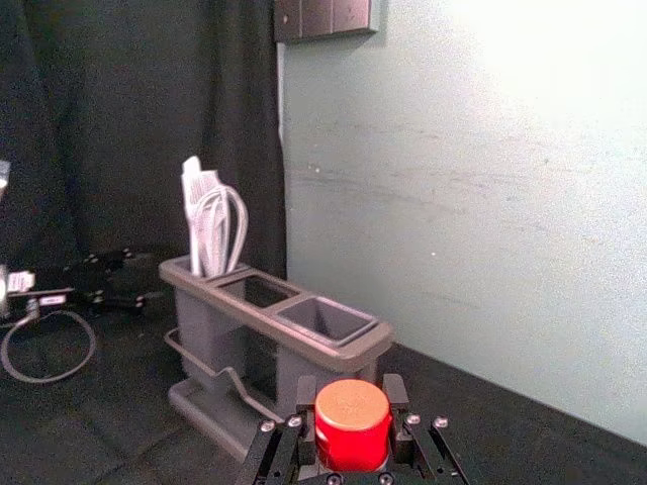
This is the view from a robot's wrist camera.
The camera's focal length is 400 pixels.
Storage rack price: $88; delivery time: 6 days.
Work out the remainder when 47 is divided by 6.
The remainder is 5, since 6 times 7 is 42 and 47 minus 42 is 5.
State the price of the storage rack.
$88
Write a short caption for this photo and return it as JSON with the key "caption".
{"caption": "A robot gripper holds a red object near a gray utensil holder on a black surface"}
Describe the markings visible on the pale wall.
The pale wall has faint, dark, roughly horizontal scuff marks.
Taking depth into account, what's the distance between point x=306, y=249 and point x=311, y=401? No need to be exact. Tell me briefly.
About 94 cm.
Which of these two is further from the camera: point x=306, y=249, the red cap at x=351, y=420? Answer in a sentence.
Point x=306, y=249 lies farther out.
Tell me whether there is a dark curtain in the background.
Yes, a dark curtain hangs in the background on the left.
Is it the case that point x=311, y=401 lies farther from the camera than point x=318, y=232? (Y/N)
N
